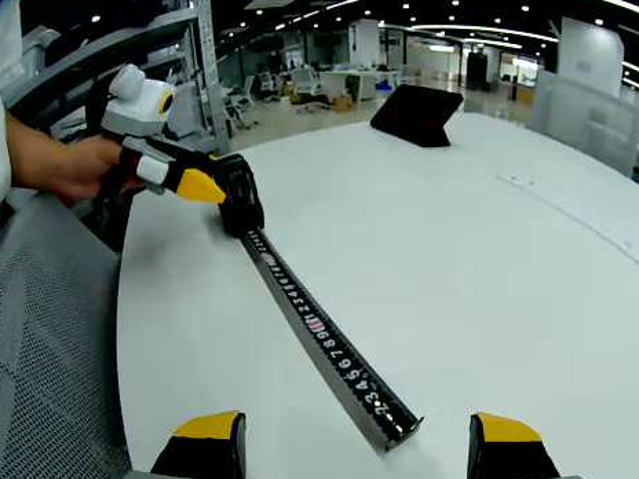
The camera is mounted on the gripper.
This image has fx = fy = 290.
(1) camera to the case at (241, 204) distance pls
Answer in a sentence.
Solution: The z-distance from the camera to the case at (241, 204) is 322 millimetres.
(2) What's the depth of pixel (387, 68) in this frame? Answer in a sentence.
Solution: The distance from the camera to pixel (387, 68) is 4612 millimetres.
(3) What's the camera's distance to the blade at (320, 336)? Answer in a sentence.
Solution: The image puts the blade at (320, 336) at a depth of 203 millimetres.
